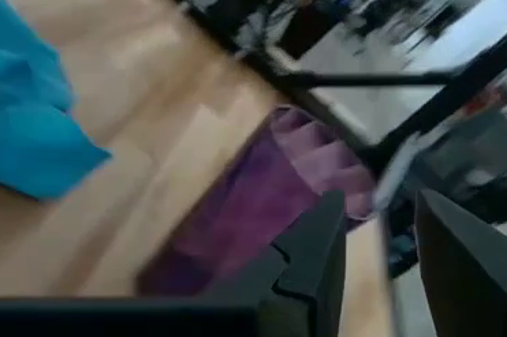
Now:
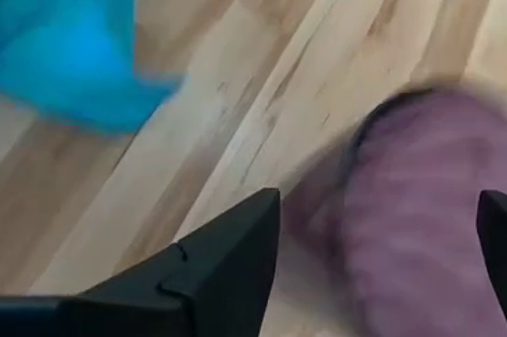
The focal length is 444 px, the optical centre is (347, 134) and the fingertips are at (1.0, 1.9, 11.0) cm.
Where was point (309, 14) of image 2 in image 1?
[171, 154]
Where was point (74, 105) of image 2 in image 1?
[22, 168]
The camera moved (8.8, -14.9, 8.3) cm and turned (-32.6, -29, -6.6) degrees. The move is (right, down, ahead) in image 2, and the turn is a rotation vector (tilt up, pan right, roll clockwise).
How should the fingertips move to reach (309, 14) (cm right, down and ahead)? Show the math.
In image 1: (171, 154)
Lens distortion: small
With the camera's turn undone = (171, 154) rotated by (32.6, 29, 6.6) degrees = (417, -129)
Parallax in y = -129 - 14 = -143 px
Pixels from centre = -129 - 134 = -263 px
Depth = (focal length * move down - pixels from centre * move ahead) / parallax = (444 * (-14.9) - (-263) * 8.3) / (-143) = (-6615.6 - (-2182.9)) / (-143) = -4432.7 / (-143) = 31.0 cm
Right of the camera = (x - centre x) * depth / focal length = (309 - 347) * 31.0 / 444 = -2.7 cm
Down from the camera = (y - centre y) * depth / focal length = (14 - 134) * 31.0 / 444 = -8.4 cm
Offset = (right, down, depth) - fingertips = (-2.7, -8.4, 31.0) - (1.0, 1.9, 11.0) = (-3.7, -10.3, 20.0) cm
Would the fingertips close on that exact spot? no
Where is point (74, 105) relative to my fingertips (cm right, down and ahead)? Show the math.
In image 1: (22, 168)
Lens distortion: small
With the camera's turn undone = (22, 168) rotated by (32.6, 29, 6.6) degrees = (286, -113)
Parallax in y = -113 - 105 = -218 px
Pixels from centre = -113 - 134 = -247 px
Depth = (focal length * move down - pixels from centre * move ahead) / parallax = (444 * (-14.9) - (-247) * 8.3) / (-218) = (-6615.6 - (-2050.1)) / (-218) = -4565.5 / (-218) = 20.9 cm
Right of the camera = (x - centre x) * depth / focal length = (74 - 347) * 20.9 / 444 = -12.9 cm
Down from the camera = (y - centre y) * depth / focal length = (105 - 134) * 20.9 / 444 = -1.4 cm
Offset = (right, down, depth) - fingertips = (-12.9, -1.4, 20.9) - (1.0, 1.9, 11.0) = (-13.9, -3.3, 9.9) cm
Would the fingertips close on that exact spot? no
